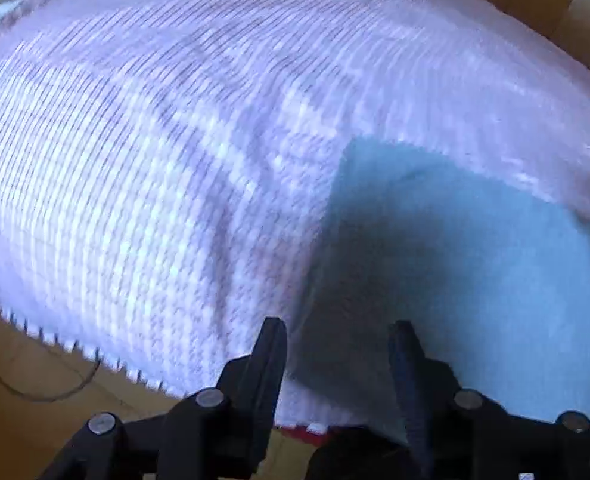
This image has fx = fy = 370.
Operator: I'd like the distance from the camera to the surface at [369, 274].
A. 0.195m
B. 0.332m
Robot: A.
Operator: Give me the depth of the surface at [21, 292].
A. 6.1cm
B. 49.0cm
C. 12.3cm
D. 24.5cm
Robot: D.
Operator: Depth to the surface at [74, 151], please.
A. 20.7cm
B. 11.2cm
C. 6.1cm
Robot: A.
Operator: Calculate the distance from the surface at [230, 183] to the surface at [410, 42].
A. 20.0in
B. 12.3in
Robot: B.
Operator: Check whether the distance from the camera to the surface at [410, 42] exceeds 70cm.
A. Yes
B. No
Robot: B.
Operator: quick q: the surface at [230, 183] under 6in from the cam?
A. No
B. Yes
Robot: A.
